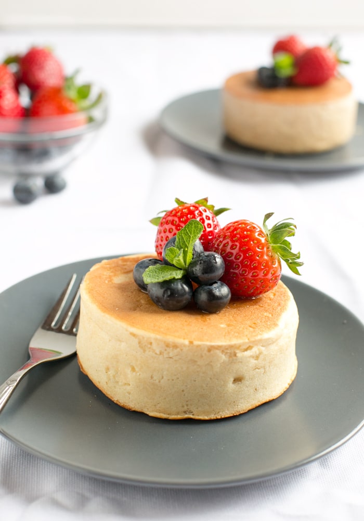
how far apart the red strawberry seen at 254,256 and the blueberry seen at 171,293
The distance separating the red strawberry seen at 254,256 and the blueberry seen at 171,293 is roughly 1.6 in.
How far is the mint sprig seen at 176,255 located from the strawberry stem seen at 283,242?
The strawberry stem seen at 283,242 lies at a distance from the mint sprig seen at 176,255 of about 1.9 in.
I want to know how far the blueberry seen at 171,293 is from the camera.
The blueberry seen at 171,293 is at a depth of 16.4 in.
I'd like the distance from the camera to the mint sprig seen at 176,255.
From where the picture was taken, the mint sprig seen at 176,255 is about 16.5 in away.
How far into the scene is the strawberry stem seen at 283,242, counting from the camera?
The distance from the camera to the strawberry stem seen at 283,242 comes out to 16.9 in.
